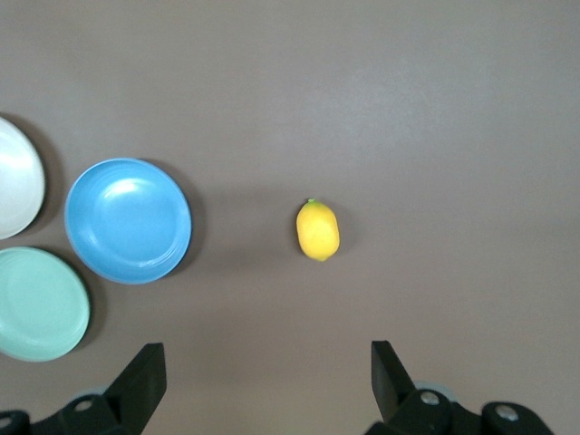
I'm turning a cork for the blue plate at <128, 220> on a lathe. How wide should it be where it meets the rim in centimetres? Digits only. 18.4
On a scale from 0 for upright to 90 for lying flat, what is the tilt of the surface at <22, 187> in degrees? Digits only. 89
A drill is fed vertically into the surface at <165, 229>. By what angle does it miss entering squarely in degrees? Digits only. 2
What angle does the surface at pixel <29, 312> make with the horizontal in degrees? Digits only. 1
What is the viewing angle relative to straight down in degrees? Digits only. 11
